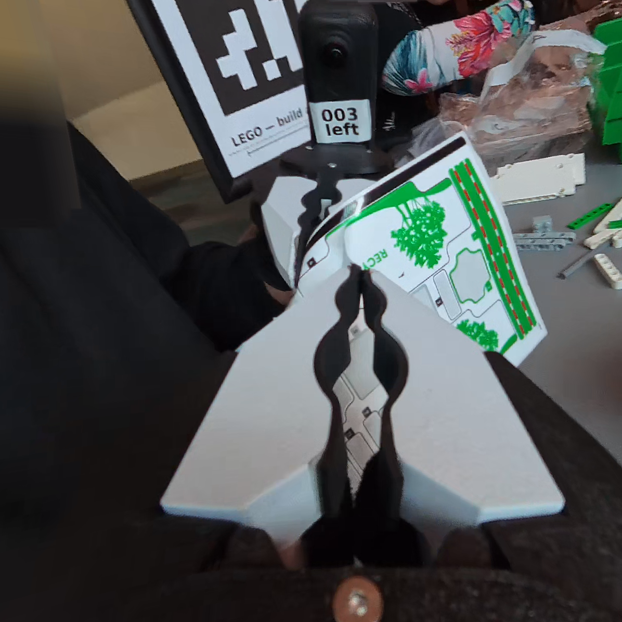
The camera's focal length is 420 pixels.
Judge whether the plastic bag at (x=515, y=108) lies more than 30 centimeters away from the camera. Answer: Yes
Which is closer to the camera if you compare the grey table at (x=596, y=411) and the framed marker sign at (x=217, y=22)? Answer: I'd say the grey table.
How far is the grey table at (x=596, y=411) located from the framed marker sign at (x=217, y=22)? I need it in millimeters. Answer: Roughly 538 millimeters in a straight line.
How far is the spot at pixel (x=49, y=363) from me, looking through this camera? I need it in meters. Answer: The camera is 0.257 meters from the spot at pixel (x=49, y=363).
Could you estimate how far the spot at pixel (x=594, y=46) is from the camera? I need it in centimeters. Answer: 44.8 centimeters, roughly.
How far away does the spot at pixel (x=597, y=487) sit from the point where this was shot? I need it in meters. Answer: Looks like 0.061 meters.
